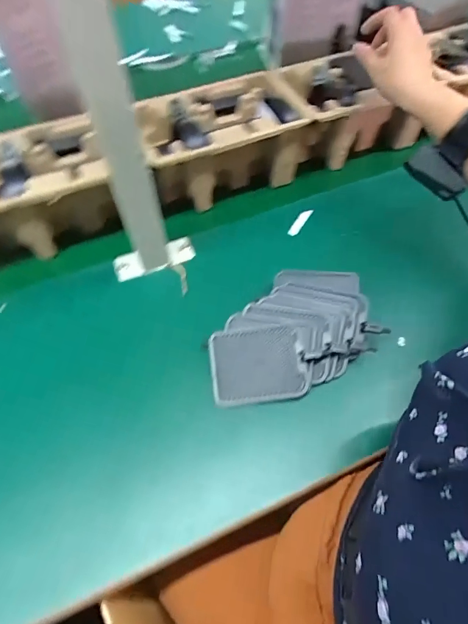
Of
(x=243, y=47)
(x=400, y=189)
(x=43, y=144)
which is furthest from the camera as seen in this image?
(x=243, y=47)

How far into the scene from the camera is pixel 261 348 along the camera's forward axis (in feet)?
1.33

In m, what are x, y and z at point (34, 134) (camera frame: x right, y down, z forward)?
(-0.269, -0.239, 0.505)

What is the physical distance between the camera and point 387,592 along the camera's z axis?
0.603ft

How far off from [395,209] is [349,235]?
0.07 m

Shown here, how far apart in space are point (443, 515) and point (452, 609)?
0.04 meters

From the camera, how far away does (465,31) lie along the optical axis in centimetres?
62.0

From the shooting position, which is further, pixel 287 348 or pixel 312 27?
pixel 312 27

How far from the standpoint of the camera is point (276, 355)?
0.40 m

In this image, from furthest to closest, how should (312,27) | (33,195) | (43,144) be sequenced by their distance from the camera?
(312,27)
(43,144)
(33,195)

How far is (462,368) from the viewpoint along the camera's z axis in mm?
251

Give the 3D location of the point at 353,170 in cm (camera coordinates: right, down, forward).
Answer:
(19.0, -22.3, 59.3)

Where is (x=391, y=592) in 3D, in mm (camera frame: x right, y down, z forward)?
(77, 136, 182)

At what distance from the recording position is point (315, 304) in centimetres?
42.7

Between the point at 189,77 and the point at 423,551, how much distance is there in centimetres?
86.9

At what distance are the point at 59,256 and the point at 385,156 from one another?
52.8 centimetres

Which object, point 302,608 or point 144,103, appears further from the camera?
point 144,103

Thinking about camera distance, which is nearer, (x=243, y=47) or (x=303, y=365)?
(x=303, y=365)

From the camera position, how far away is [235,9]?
963 mm

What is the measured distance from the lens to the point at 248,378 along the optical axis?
395 millimetres

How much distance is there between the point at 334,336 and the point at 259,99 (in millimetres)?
370

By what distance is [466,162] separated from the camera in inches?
16.58

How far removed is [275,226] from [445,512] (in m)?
0.44
